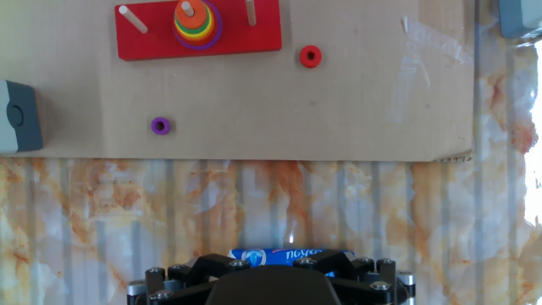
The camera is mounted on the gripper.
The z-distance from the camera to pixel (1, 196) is 44 centimeters.
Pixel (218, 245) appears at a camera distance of 45 centimeters.
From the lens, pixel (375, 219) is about 45 centimeters away.
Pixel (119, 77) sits 43 centimeters from the camera.
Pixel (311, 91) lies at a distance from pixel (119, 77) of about 22 centimeters.
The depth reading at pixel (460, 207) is 45 centimeters.
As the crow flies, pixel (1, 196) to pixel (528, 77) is 63 centimeters.
